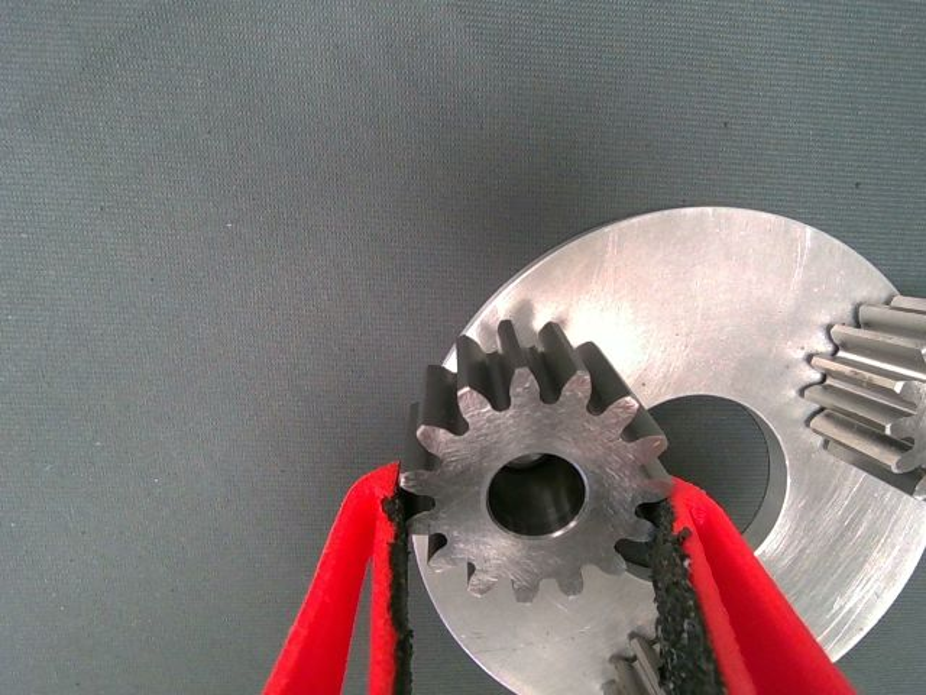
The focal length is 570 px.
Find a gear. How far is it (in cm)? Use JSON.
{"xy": [536, 448], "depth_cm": 8.3}
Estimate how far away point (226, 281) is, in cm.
11.8
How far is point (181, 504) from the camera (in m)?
0.128
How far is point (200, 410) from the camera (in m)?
0.124
